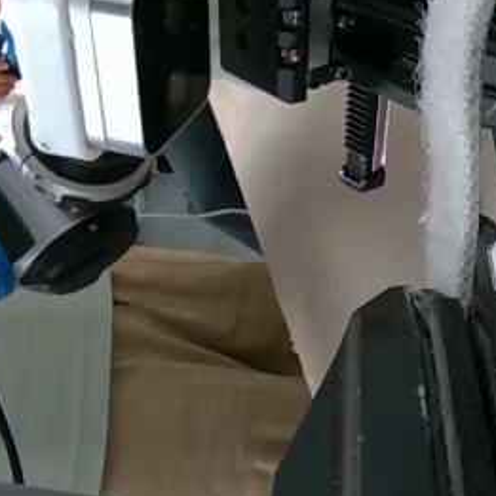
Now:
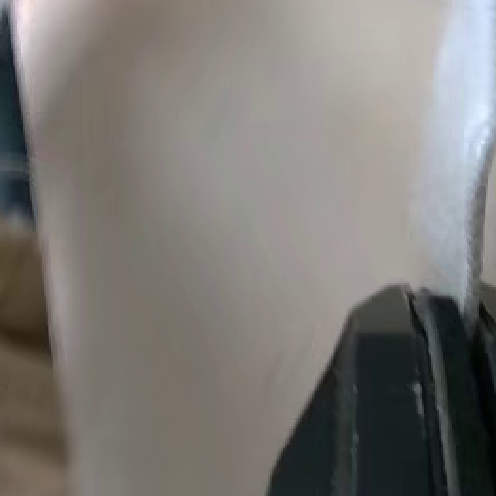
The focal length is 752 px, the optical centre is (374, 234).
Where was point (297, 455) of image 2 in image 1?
on the gripper
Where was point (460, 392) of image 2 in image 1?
on the gripper
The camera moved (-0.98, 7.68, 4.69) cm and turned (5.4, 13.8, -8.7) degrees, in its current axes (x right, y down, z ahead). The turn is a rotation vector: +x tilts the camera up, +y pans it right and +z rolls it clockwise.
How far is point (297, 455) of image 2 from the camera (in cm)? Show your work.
Match in image 1: it moves with the camera, so can't triangulate
Depth by eye ≈ 6.5 cm
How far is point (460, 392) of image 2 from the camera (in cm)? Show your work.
Match in image 1: it moves with the camera, so can't triangulate
Depth by eye ≈ 6.9 cm
